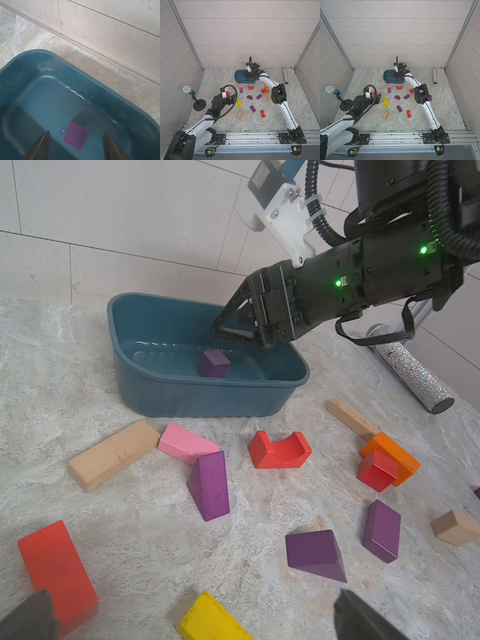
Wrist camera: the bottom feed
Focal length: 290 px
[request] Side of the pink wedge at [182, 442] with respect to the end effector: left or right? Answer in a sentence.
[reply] Measured against the claw, the pink wedge at [182, 442] lies left.
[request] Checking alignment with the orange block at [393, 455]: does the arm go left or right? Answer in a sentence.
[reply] Relative to the gripper, the orange block at [393, 455] is on the right.
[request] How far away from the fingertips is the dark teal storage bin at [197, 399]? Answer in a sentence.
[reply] The straight-line distance between the gripper tips and the dark teal storage bin at [197, 399] is 25 cm.
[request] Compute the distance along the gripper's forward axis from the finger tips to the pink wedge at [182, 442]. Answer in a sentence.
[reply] The gripper's remaining advance to be level with the pink wedge at [182, 442] is 20 cm.
